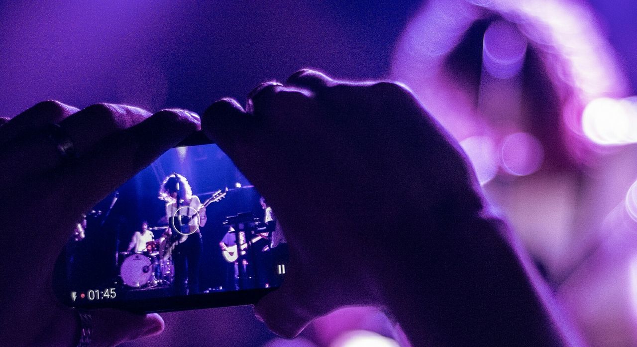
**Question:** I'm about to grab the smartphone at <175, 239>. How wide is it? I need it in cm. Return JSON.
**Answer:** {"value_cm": 6.9}

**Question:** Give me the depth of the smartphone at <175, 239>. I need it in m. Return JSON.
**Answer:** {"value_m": 0.202}

